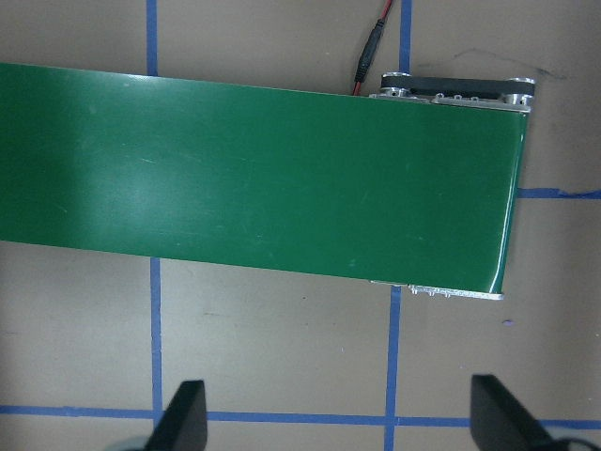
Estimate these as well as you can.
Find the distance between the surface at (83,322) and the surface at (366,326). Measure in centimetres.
29.3
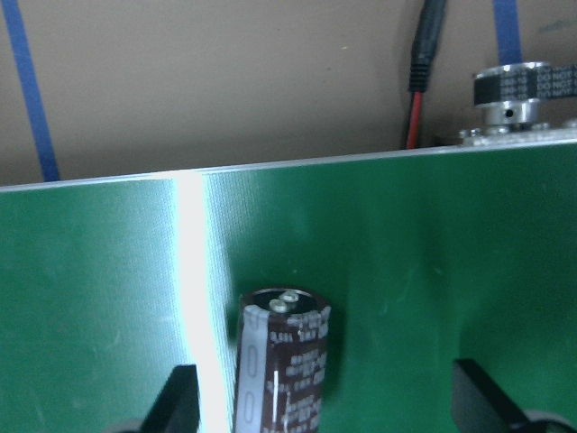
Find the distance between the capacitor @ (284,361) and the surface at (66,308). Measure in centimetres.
9.8
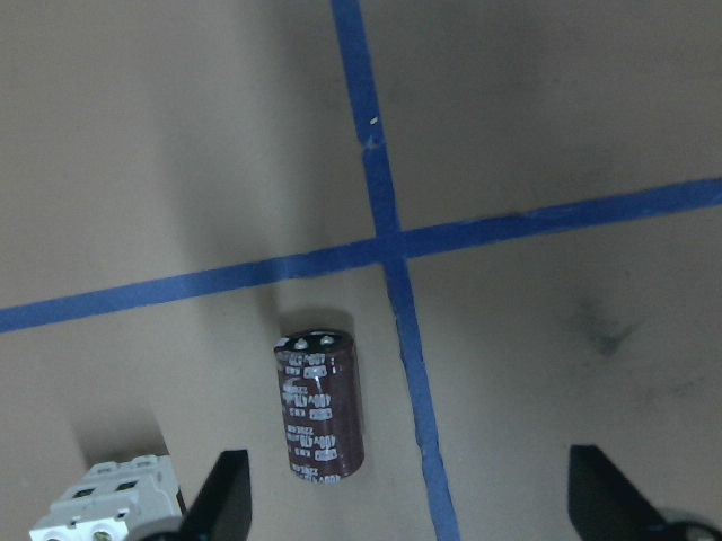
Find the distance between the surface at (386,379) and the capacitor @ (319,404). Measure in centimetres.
3.7
